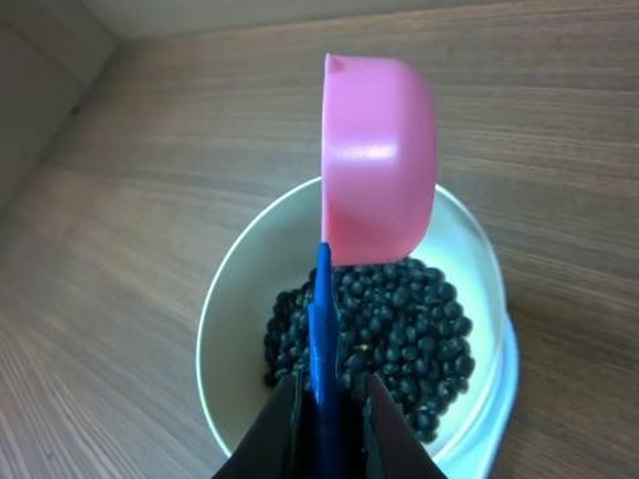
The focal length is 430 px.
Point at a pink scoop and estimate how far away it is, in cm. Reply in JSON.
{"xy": [378, 137], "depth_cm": 13.1}
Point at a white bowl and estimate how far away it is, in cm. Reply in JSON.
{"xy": [268, 264], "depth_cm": 27.8}
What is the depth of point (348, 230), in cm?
13.8
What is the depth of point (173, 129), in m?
0.568
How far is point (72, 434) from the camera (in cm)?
41.4
